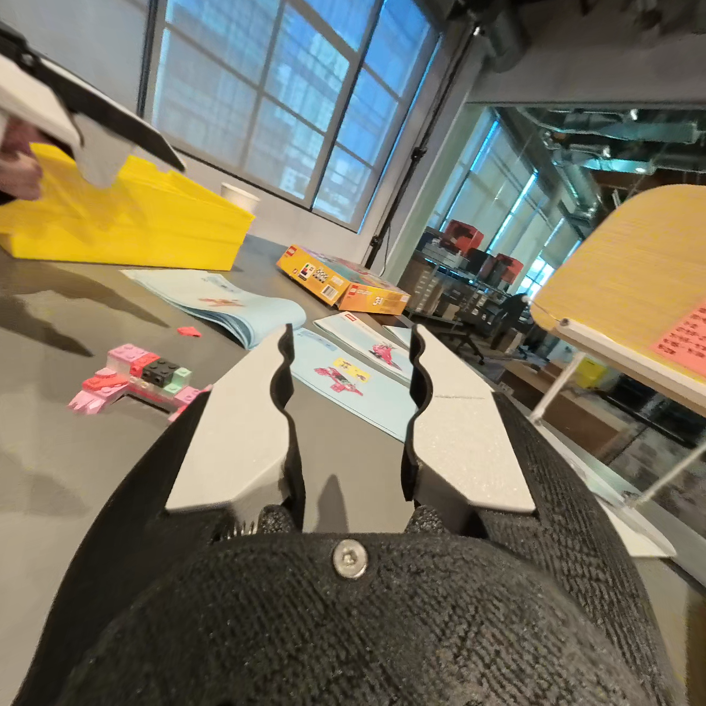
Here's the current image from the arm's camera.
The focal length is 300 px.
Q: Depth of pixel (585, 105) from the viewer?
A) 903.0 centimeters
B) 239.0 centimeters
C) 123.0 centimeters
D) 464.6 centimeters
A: B
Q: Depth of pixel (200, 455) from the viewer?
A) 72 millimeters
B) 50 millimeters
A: A
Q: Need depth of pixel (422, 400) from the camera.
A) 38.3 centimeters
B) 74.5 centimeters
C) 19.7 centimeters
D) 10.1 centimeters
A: D
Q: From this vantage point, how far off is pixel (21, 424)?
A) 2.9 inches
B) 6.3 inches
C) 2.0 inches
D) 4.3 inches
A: B
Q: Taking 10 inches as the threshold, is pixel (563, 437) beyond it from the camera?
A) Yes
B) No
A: A
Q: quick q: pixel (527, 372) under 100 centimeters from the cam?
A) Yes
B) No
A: B
